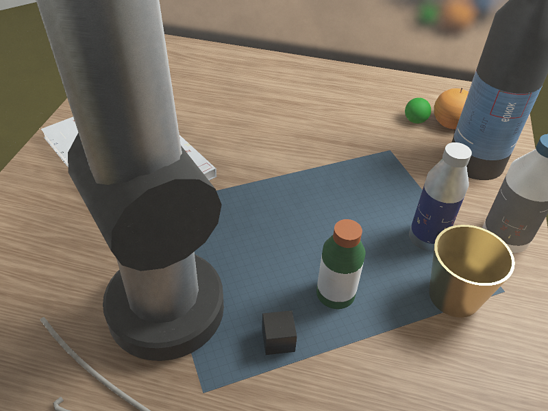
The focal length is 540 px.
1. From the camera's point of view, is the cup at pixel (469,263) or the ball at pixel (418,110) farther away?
The ball
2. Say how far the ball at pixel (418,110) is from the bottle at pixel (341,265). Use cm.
40.1 cm
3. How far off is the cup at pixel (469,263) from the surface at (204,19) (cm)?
71.5 cm
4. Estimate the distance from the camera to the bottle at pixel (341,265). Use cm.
59.0 cm
